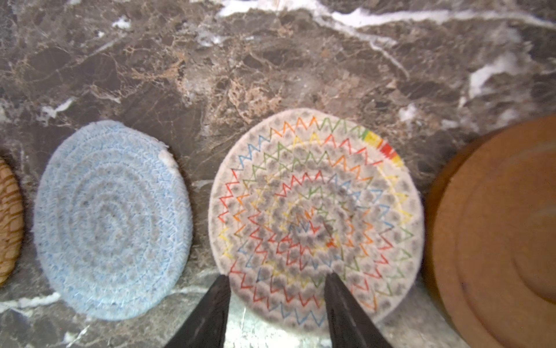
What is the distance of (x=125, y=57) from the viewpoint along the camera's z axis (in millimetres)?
124

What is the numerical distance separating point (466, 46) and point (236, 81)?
11.9cm

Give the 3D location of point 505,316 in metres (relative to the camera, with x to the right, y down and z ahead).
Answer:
(0.098, 0.057, 0.083)

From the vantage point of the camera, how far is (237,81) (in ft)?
0.370

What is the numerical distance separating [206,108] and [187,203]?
0.172 ft

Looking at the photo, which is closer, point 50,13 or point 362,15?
point 362,15

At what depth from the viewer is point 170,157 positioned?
0.366 feet

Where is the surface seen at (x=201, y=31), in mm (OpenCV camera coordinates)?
(-45, -80, 117)

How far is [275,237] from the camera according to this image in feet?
0.328

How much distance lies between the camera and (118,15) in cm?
12.6

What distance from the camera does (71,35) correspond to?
5.14 inches

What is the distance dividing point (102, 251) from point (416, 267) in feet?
0.552

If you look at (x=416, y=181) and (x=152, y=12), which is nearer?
(x=416, y=181)

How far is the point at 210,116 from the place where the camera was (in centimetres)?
11.4

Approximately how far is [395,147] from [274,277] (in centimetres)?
8.7

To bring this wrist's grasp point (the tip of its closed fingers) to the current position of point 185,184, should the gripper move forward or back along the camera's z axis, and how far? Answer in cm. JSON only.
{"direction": "forward", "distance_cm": 2.1}

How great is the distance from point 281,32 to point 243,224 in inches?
4.01

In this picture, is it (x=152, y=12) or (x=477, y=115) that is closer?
(x=477, y=115)

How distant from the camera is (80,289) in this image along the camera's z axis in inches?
4.57

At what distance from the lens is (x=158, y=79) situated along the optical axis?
0.120 m

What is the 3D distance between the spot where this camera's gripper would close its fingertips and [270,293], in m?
0.008

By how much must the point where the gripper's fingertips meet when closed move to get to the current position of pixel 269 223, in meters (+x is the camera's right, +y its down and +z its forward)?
(-0.002, -0.026, 0.006)

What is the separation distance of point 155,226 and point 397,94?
0.479 feet

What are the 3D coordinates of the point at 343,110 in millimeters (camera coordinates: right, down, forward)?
(36, -32, 104)

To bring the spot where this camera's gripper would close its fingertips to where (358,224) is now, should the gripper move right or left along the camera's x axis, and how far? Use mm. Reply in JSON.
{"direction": "right", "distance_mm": 41}
